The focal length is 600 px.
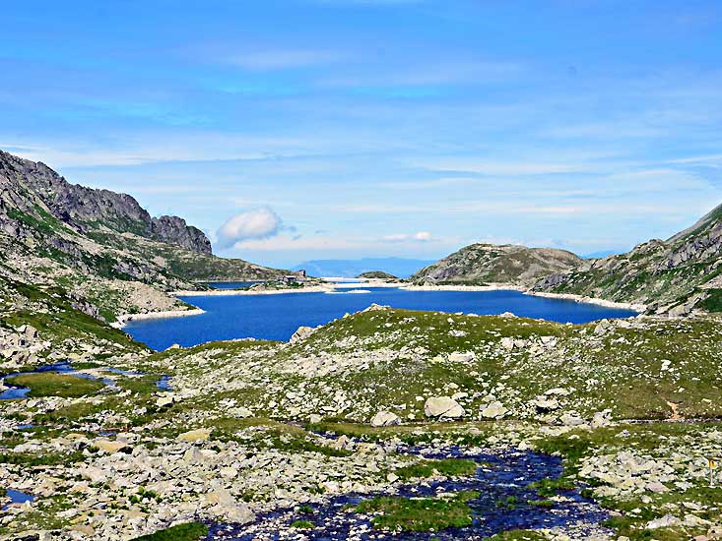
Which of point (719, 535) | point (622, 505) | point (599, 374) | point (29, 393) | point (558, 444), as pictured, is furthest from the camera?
point (29, 393)

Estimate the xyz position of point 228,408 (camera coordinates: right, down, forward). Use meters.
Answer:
(-13.45, 14.03, 60.73)

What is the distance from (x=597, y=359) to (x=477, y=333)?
15.3m

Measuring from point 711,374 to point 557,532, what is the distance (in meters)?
37.1

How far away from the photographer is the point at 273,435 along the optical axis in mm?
47581

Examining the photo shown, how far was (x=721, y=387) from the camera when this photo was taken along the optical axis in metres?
55.2

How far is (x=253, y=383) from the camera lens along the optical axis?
6817cm

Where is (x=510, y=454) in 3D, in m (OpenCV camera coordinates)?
(11.10, 13.72, 44.53)

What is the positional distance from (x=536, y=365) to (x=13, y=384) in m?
64.1

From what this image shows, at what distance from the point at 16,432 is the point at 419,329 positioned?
44.9 m

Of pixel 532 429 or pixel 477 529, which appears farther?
pixel 532 429

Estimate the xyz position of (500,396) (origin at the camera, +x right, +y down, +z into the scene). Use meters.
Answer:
(13.68, 12.41, 58.75)

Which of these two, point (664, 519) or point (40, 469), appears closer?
point (664, 519)

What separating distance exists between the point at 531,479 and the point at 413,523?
38.3 ft

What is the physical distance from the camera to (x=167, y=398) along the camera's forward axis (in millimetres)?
62226

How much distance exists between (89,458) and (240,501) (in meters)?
13.6

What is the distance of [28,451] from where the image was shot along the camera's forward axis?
42505 mm

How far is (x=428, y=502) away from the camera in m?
33.8

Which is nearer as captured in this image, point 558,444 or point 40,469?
point 40,469

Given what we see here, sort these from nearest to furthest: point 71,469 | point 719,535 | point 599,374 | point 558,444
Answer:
point 719,535
point 71,469
point 558,444
point 599,374

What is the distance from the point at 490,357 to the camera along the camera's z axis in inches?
2677

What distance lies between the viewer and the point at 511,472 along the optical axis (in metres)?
40.4

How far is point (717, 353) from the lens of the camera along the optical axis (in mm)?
60555
